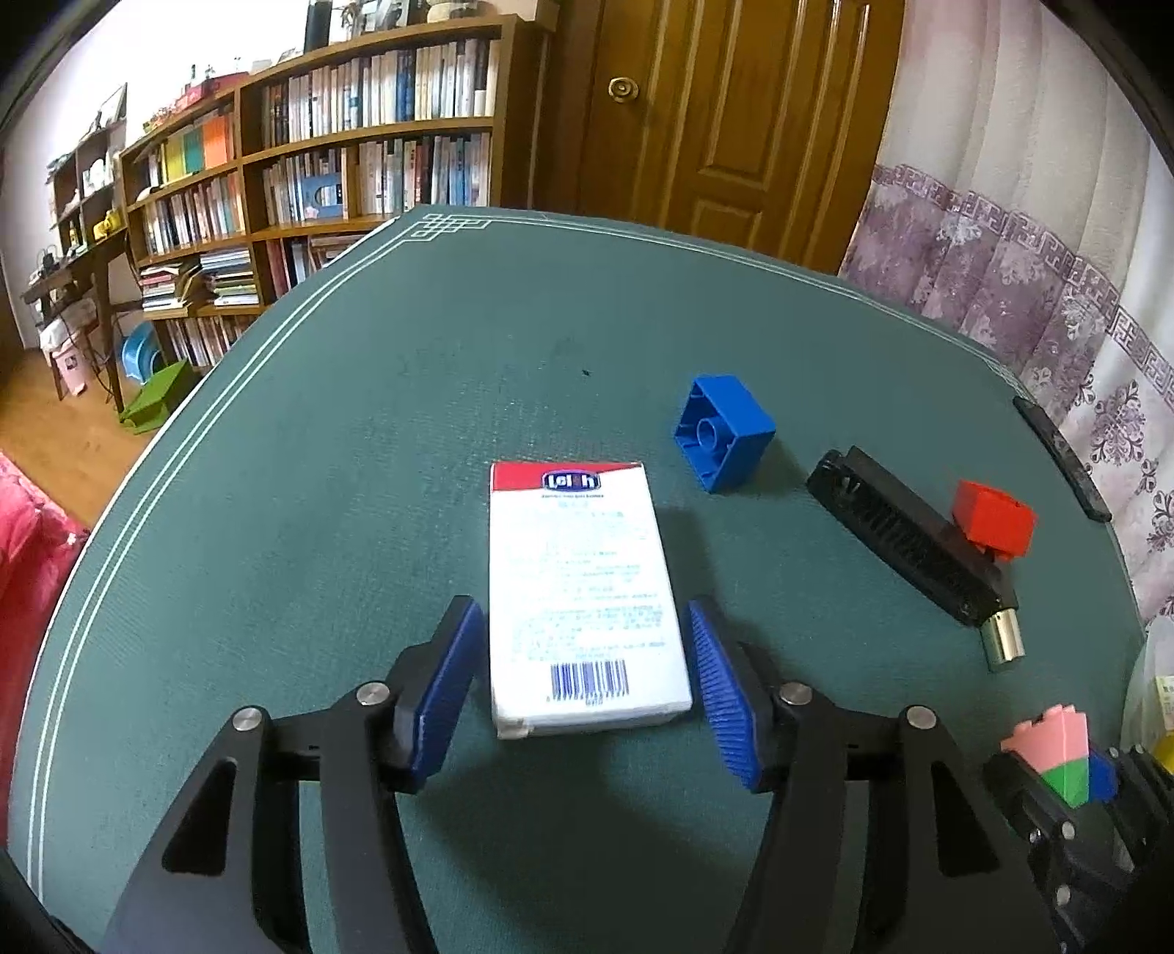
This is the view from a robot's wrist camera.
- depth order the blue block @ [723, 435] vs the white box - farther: The blue block.
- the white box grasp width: 4.6 cm.
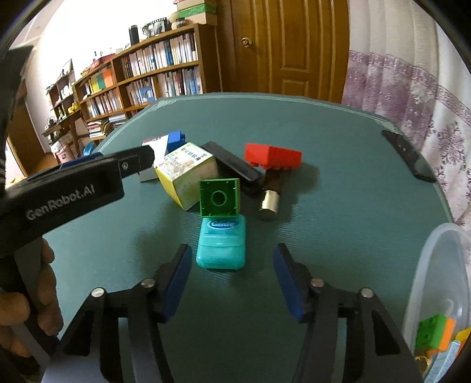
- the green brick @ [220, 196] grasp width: 3.4 cm.
